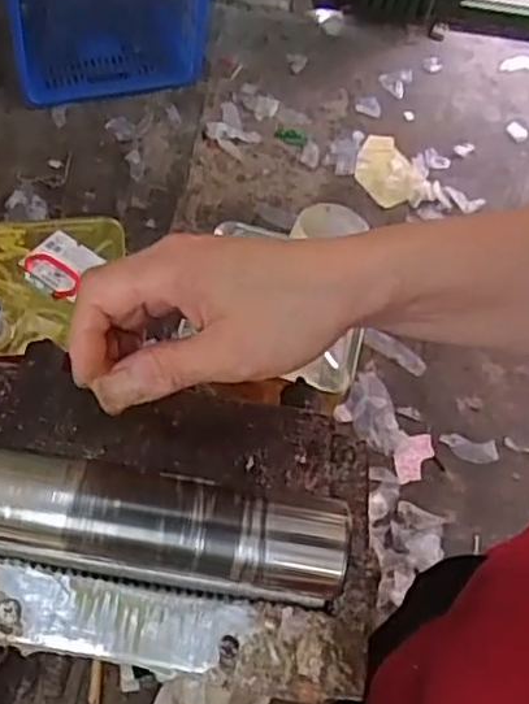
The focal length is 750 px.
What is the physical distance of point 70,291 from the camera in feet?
3.34

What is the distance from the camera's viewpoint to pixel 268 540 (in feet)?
0.94

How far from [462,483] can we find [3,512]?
3.989 feet

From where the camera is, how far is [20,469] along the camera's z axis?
28.1 centimetres

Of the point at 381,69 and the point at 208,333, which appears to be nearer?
the point at 208,333

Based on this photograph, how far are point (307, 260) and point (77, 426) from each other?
131 millimetres

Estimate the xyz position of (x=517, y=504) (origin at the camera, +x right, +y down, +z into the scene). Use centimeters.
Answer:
(43.7, 26.7, 140.4)

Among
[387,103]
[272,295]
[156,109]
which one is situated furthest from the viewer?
[387,103]

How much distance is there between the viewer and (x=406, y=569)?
128.7cm

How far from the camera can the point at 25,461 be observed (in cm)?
28.3

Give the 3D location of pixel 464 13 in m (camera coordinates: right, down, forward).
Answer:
(0.554, -0.957, 2.196)

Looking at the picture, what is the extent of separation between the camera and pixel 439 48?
207.9 cm

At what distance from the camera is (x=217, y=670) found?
0.30 meters

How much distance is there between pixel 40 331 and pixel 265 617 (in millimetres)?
735

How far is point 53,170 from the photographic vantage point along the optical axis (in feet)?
5.09

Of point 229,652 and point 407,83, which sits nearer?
point 229,652

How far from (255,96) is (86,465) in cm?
164.8

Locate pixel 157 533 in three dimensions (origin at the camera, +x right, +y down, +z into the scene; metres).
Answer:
(-0.041, 0.068, 0.281)

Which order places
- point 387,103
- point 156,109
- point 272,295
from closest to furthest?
point 272,295, point 156,109, point 387,103

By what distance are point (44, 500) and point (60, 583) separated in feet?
0.15

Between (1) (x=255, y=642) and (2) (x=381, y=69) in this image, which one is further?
(2) (x=381, y=69)

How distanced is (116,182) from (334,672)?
1.41 metres

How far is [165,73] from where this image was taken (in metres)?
1.75
